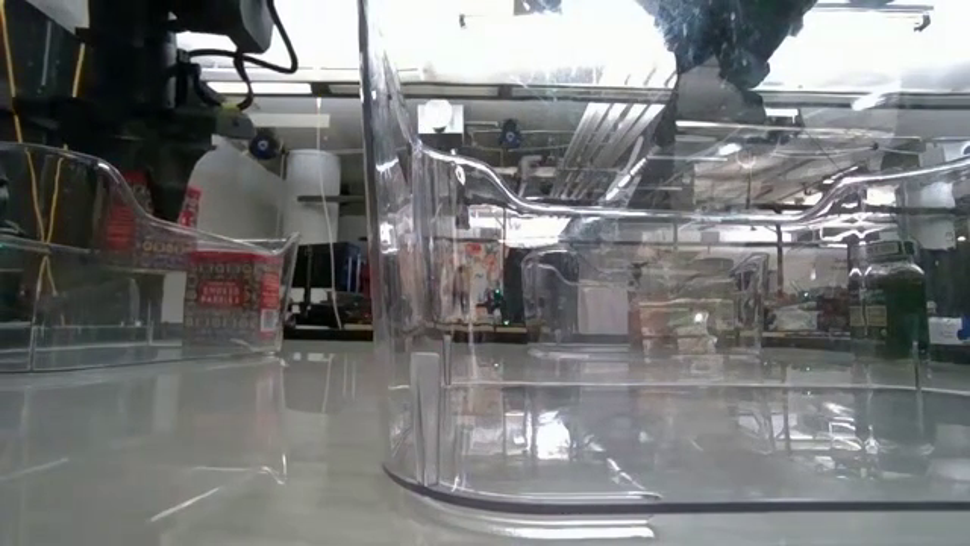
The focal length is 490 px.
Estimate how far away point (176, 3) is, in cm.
37.0
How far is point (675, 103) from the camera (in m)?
0.435
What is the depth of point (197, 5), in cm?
36.9
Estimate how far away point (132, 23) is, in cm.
37.3
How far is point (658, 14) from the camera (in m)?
0.453
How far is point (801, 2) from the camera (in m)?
0.393
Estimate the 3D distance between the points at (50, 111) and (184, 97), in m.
0.096
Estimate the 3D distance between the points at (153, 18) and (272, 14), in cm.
8.6
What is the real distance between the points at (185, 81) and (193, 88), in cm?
0.8
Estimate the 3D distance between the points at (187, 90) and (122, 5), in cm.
7.0
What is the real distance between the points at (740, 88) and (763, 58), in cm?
4.6
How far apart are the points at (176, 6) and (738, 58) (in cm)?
44.2
